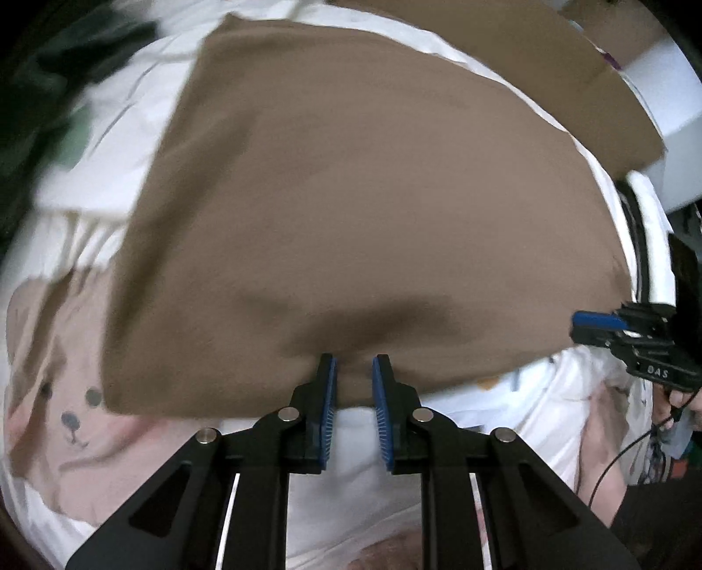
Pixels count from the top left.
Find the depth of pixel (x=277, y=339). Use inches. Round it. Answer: 5
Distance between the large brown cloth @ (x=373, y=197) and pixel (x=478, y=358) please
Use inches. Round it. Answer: 5
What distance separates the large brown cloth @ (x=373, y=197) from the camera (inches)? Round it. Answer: 6
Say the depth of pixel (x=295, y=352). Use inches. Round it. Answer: 5
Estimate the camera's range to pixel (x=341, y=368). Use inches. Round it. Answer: 5
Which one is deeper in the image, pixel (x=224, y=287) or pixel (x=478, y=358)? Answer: pixel (x=478, y=358)
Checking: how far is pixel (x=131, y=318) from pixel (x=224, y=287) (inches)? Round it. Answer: 3
